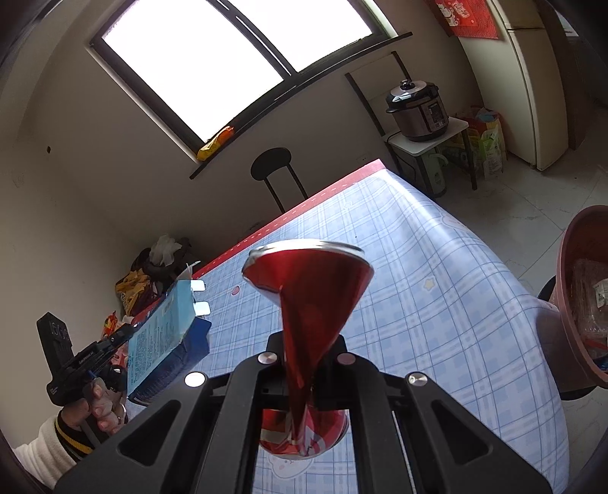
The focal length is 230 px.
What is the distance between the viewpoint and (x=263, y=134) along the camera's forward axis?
114.3cm

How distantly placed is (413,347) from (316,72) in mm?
1396

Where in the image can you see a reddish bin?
[581,296]

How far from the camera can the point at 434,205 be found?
0.296 metres

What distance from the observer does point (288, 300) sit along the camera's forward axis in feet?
0.257

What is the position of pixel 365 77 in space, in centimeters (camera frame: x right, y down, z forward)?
(34.4, -96.0, 98.5)

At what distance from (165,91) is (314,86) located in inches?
34.82

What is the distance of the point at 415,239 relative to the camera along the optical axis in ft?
0.920

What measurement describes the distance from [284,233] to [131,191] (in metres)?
1.312

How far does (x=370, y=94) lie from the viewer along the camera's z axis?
1.049m

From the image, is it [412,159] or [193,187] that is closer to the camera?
[412,159]

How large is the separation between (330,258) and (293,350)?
0.112 ft

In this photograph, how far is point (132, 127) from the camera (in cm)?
94.7

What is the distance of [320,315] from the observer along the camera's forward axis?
0.253 feet

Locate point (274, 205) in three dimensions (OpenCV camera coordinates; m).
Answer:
(-0.173, -0.293, 1.423)

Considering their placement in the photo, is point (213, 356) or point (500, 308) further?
point (213, 356)

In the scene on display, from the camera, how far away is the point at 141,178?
1.152 metres

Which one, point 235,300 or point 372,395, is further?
point 235,300
